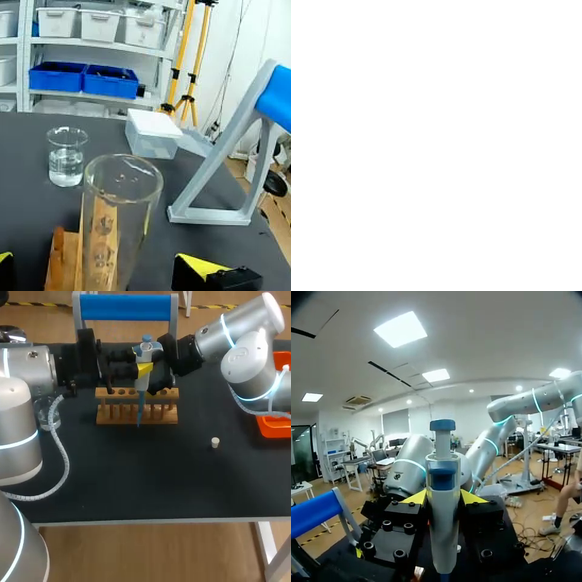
Q1. What is the distance between the camera and the white box at (160, 132) (meters)?
A1. 0.48

Q2. Need the farther of the spot at pixel (138, 97) and the spot at pixel (118, 69) from the camera.
A2. spot at pixel (118, 69)

Q3. Which has more distance from the camera: the spot at pixel (27, 25) or the spot at pixel (185, 78)?
A3. spot at pixel (185, 78)

Q4. Figure out whether the spot at pixel (272, 75) or the spot at pixel (242, 176) is nearer the camera.
A4. spot at pixel (272, 75)

